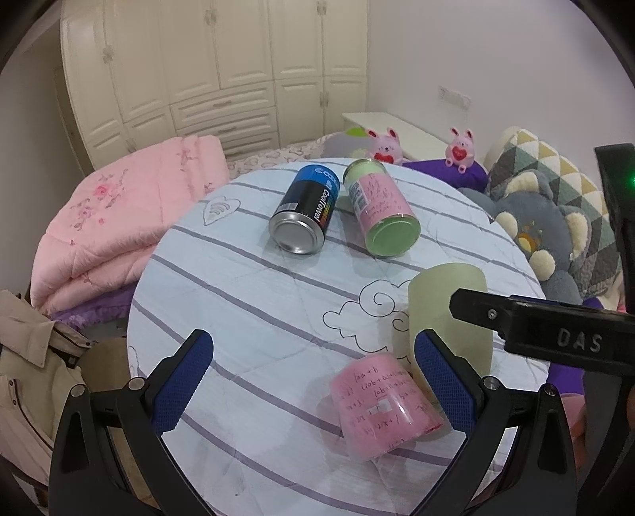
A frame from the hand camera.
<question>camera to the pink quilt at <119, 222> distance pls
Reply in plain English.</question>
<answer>From where the picture was taken, the pink quilt at <119, 222> is about 596 mm away.</answer>
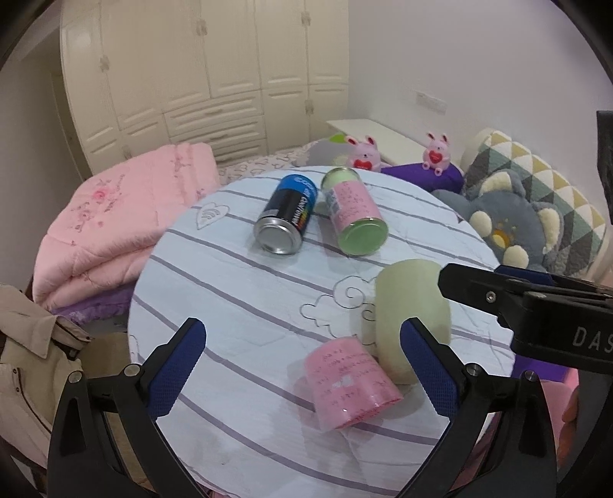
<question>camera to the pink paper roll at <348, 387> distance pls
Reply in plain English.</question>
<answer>From where the picture was taken, the pink paper roll at <348, 387> is about 144 mm away.</answer>
